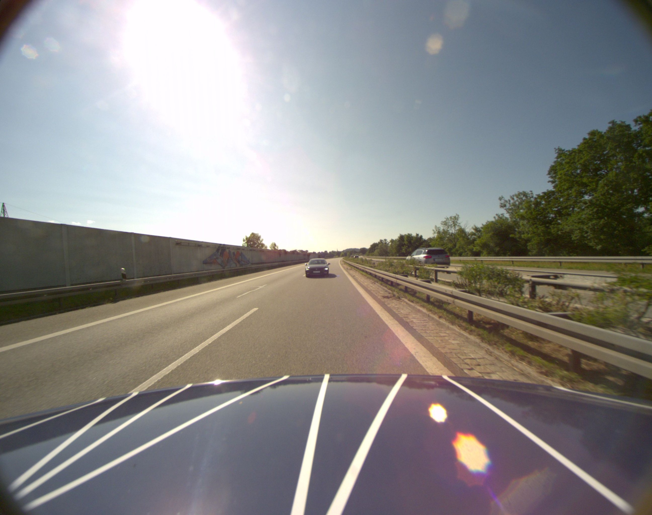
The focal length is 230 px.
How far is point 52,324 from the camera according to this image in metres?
6.41

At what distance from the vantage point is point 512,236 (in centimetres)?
4680

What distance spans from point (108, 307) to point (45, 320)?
1563mm

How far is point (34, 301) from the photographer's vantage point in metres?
6.90

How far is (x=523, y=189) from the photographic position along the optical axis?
152 feet

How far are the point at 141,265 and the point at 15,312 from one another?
6.00 metres

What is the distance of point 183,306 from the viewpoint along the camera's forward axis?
843 centimetres

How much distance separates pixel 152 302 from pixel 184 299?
1.19 metres

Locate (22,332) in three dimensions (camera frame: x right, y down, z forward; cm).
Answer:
(-755, 180, 567)

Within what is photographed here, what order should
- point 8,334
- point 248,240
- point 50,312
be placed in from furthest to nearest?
point 248,240 > point 50,312 > point 8,334

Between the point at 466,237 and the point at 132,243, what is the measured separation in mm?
71572

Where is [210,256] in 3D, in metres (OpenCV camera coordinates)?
(-10.53, -0.30, 20.68)

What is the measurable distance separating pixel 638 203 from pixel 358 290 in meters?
39.9

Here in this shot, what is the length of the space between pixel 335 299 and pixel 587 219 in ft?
106

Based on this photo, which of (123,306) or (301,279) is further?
(301,279)

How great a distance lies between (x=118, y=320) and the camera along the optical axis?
6.74 meters

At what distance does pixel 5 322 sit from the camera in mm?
6402

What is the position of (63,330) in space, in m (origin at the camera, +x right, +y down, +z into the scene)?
(-6.62, 1.78, 5.75)

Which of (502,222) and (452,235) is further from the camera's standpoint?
(452,235)

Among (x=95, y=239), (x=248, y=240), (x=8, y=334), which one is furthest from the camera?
(x=248, y=240)

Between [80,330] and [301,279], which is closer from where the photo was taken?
[80,330]

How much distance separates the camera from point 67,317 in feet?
23.3

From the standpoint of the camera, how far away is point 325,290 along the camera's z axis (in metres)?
11.1
